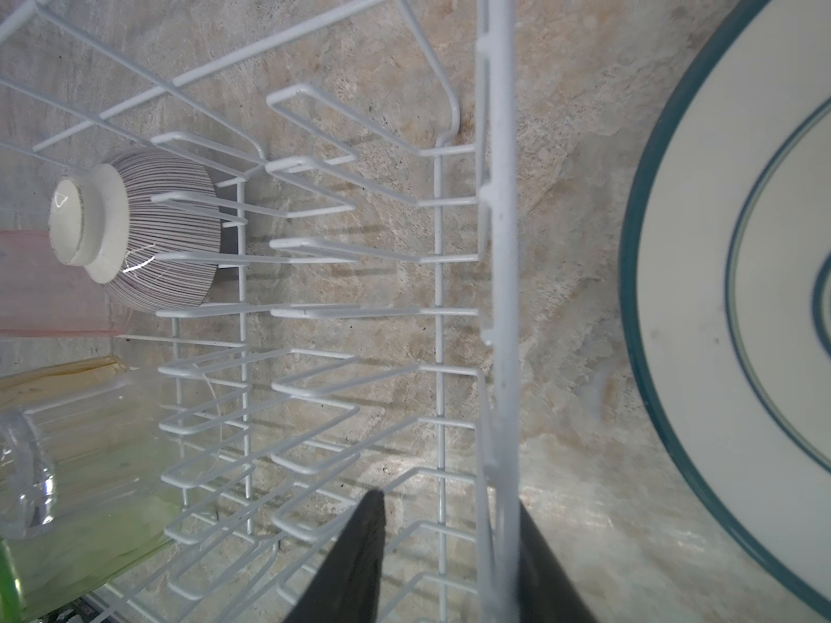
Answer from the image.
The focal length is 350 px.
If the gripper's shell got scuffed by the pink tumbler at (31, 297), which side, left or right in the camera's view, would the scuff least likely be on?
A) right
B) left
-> A)
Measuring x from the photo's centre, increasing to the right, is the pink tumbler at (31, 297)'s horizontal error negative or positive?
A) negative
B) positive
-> A)
